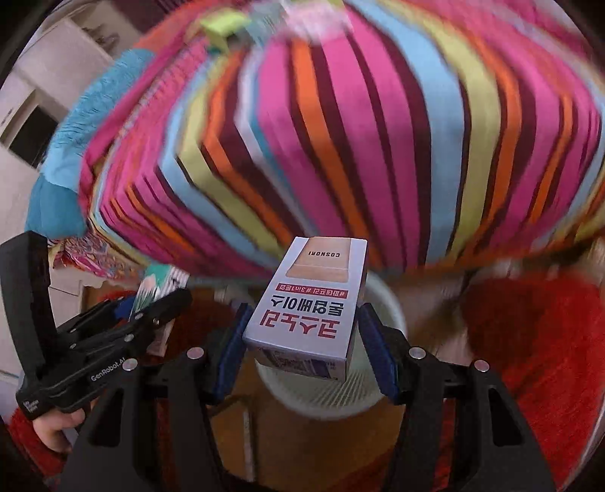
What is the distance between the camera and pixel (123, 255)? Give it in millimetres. 390 mm
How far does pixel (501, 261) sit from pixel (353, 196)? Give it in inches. 13.4 in
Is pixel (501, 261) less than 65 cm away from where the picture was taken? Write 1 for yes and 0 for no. 1
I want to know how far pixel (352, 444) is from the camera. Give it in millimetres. 425 mm
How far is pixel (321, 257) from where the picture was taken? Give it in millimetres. 142 mm
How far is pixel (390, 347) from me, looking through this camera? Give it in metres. 0.080 m
